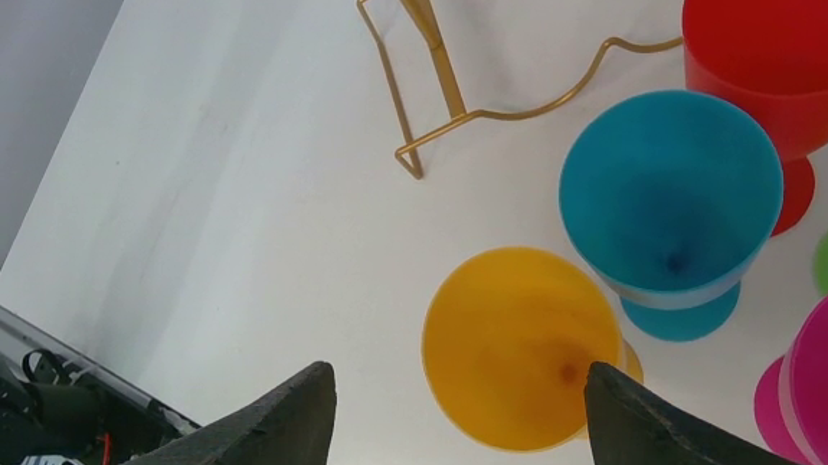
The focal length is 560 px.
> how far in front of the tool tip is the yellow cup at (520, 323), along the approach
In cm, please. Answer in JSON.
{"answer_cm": 9.2}
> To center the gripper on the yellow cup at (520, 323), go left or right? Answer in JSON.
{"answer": "right"}
